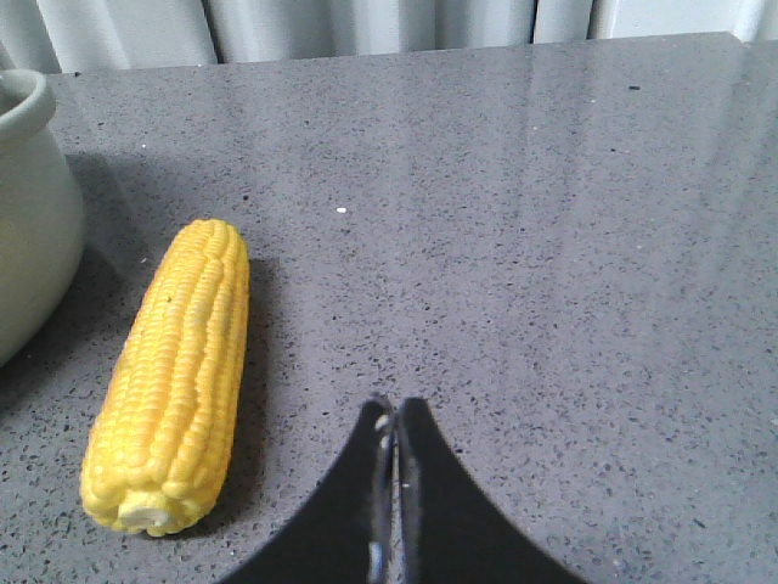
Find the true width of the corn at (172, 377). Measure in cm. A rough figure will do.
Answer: about 5 centimeters
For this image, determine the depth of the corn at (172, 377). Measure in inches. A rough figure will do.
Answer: about 9 inches
